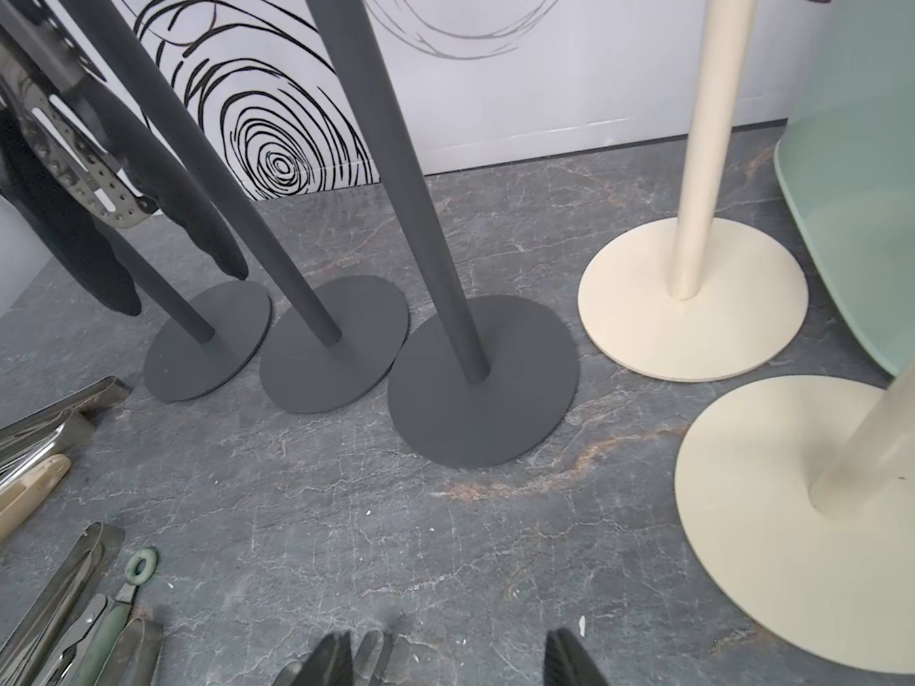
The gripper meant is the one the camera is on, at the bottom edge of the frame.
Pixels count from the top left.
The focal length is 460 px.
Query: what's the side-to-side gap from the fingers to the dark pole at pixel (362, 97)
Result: left by 0.035 meters
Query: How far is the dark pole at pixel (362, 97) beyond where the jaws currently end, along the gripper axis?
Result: around 0.147 meters
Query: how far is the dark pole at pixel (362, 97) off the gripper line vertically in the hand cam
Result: up by 0.105 meters
